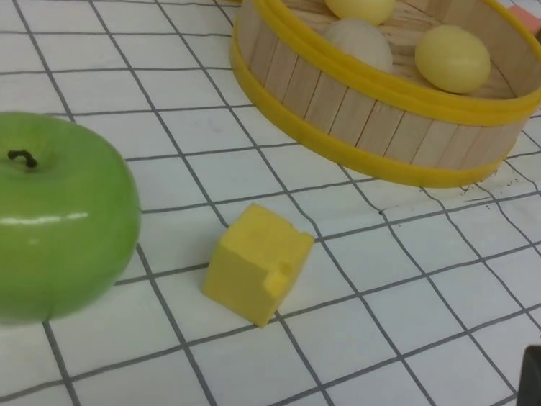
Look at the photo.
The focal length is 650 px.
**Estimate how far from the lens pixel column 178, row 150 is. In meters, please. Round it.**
0.37 m.

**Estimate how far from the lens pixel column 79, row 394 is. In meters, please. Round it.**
0.25 m.

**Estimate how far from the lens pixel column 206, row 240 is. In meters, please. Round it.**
0.33 m.

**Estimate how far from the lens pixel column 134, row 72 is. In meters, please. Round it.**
0.41 m.

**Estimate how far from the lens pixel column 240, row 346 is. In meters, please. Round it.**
0.29 m.

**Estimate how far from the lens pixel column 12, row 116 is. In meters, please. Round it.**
0.26 m.

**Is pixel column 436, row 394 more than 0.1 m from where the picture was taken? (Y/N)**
Y.

